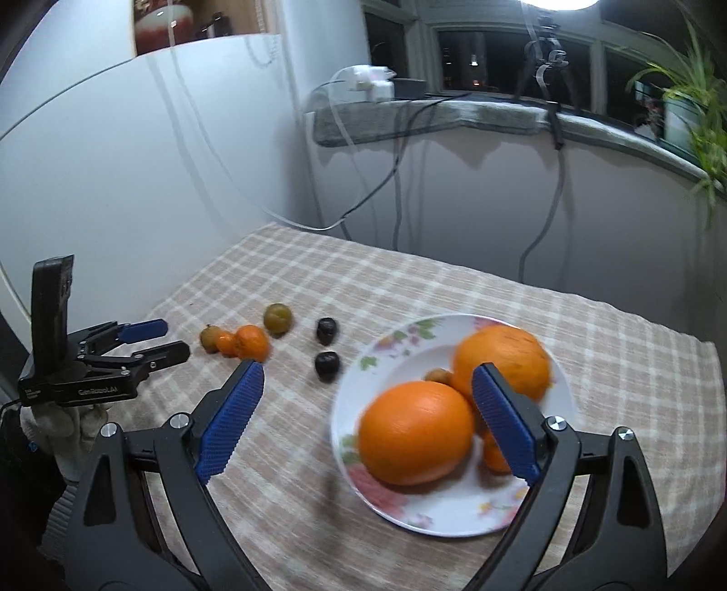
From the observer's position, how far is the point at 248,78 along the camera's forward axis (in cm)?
37.8

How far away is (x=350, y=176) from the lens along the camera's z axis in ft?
1.78

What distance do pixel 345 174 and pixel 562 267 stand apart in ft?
1.50

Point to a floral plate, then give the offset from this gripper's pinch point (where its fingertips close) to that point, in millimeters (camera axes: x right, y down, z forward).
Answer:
(409, 505), offset (25, 96, 1)

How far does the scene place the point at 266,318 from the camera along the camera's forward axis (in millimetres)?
286

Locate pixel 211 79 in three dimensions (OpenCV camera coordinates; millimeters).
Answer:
(-262, -352, 320)

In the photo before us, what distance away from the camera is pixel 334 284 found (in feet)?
1.13

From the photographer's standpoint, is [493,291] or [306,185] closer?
[493,291]

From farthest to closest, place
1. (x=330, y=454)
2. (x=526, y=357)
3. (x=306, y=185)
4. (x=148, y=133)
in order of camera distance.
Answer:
(x=306, y=185) > (x=148, y=133) > (x=330, y=454) > (x=526, y=357)

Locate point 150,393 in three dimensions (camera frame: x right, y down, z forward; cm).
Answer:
(-24.6, 12.1, 23.2)

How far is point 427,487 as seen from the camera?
145 mm

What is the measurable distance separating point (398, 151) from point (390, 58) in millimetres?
729

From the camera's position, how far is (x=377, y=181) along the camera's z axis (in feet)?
1.69

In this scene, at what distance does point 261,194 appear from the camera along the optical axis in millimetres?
508

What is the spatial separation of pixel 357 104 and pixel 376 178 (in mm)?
152

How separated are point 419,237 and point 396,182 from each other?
0.12 metres

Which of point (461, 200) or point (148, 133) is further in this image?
point (461, 200)

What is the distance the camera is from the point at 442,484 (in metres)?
0.15
